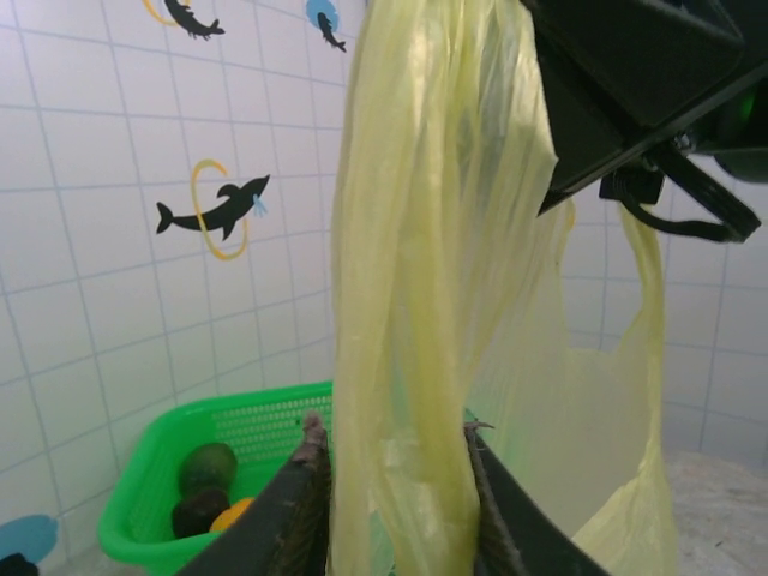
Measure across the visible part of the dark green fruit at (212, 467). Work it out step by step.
Real size ≈ 6.3 cm
Opposite edges: (179, 473), (237, 464)
Size in the image = √((237 − 179)² + (473 − 464)²) = 59 px
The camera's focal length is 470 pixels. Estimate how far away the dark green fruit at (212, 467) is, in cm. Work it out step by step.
Depth = focal length × real size ÷ size in the image = 470 × 6.3 ÷ 59 = 50.2 cm
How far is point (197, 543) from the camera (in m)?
0.35
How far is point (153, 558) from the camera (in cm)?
34.8
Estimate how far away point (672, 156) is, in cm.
16.8
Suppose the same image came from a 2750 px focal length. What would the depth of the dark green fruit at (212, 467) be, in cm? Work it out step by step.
Depth = focal length × real size ÷ size in the image = 2750 × 6.3 ÷ 59 = 293.6 cm
